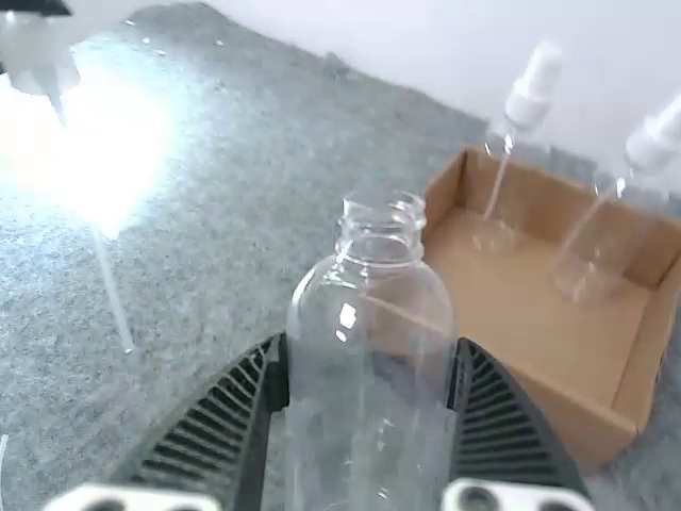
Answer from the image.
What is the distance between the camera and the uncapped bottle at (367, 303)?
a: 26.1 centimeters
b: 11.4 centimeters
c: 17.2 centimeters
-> b: 11.4 centimeters
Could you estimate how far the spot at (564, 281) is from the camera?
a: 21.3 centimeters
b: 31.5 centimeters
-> b: 31.5 centimeters
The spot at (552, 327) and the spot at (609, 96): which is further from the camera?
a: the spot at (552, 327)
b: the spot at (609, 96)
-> b: the spot at (609, 96)
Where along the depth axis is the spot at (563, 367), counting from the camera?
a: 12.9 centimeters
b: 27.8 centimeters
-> b: 27.8 centimeters
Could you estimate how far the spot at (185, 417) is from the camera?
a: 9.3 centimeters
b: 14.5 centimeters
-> a: 9.3 centimeters
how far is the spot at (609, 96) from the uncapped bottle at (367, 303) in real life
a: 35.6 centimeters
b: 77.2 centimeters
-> a: 35.6 centimeters
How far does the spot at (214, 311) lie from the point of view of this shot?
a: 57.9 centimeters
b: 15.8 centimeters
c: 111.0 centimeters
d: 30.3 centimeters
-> d: 30.3 centimeters
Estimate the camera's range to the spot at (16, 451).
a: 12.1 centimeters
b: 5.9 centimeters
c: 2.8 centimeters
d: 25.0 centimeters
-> d: 25.0 centimeters
